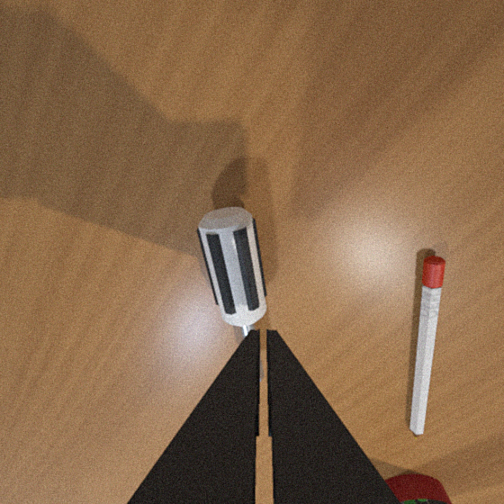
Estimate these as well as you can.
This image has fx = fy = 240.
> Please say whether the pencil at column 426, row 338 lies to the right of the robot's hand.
Yes
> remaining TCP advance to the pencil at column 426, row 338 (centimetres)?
Approximately 3.1 centimetres
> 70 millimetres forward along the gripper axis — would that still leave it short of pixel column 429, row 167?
No
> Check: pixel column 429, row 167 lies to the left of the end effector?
No
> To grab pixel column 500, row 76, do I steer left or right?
Right
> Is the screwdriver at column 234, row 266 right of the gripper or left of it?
Left
